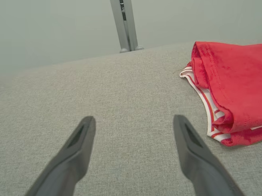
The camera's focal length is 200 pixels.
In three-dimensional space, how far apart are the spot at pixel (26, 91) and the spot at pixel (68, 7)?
51.8 centimetres

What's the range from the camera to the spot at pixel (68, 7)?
78.8 centimetres

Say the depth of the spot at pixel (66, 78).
42.0 centimetres

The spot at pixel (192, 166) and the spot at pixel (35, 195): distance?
6.1 centimetres

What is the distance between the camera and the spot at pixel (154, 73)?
37.5 centimetres

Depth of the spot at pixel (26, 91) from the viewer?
40.3 centimetres

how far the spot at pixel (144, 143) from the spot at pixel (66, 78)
25.2 centimetres

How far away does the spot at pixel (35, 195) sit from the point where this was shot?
6.2 centimetres

